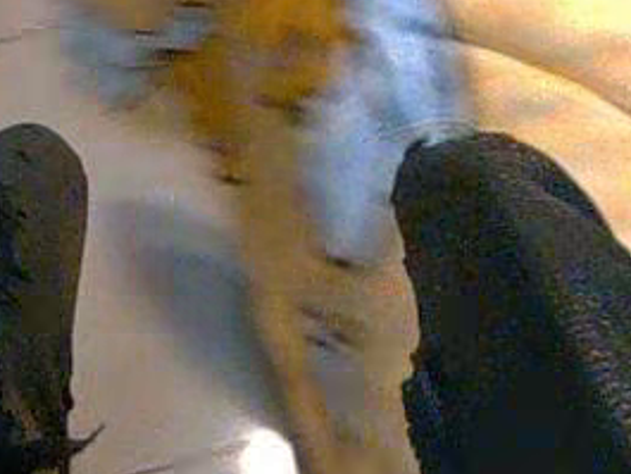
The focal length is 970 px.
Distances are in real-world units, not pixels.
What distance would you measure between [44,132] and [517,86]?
24.1cm

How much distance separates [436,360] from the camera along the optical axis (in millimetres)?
92

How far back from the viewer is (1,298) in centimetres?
7.0

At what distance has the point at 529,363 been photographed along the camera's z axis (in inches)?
2.93

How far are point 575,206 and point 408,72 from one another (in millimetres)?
283

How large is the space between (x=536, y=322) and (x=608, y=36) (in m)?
0.252

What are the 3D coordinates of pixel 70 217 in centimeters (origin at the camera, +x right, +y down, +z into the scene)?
(-2.4, -0.2, 9.3)

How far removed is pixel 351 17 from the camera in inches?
15.71

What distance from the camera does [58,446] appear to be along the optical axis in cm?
7.1

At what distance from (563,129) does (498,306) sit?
0.772ft

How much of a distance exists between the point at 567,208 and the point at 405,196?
0.024 meters

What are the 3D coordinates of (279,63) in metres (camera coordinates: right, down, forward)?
(-0.018, -0.086, 0.469)

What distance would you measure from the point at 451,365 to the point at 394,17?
30.2 cm

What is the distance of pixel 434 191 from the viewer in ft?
0.319

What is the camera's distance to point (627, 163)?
0.944ft

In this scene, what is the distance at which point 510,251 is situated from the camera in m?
0.080

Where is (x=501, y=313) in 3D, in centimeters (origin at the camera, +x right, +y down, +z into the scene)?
(1.4, 0.6, 8.0)

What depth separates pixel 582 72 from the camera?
1.002 feet
